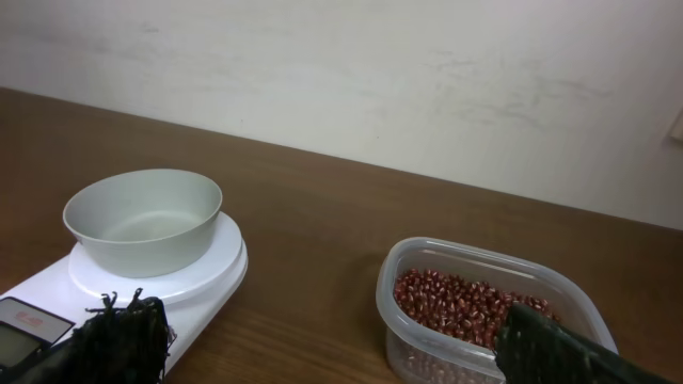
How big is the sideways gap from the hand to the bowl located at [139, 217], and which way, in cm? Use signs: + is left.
+19.8
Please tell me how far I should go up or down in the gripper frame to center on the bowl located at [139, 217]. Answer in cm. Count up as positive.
-9.3
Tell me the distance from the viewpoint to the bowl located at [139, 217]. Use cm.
34.0
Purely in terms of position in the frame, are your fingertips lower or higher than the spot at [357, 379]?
higher
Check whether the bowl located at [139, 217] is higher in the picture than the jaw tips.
yes
